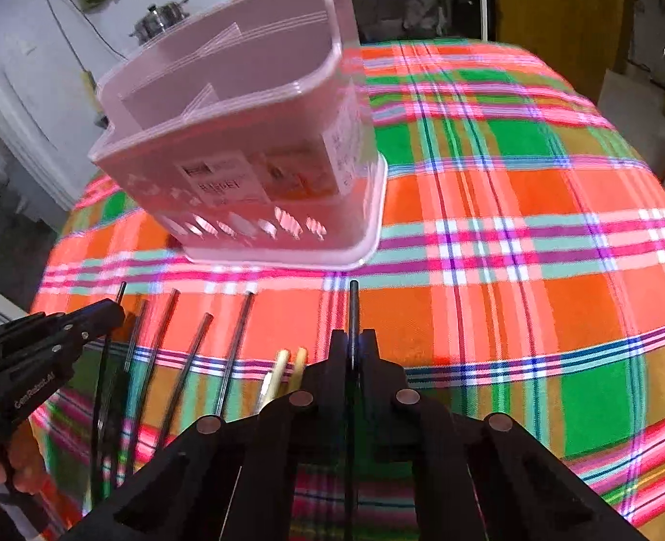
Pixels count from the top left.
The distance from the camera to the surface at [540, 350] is 115 mm.
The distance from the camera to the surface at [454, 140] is 191 mm.
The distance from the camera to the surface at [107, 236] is 258 mm.
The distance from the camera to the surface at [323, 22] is 86 mm.
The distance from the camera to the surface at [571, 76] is 957 mm.
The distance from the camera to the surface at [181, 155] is 107 mm.
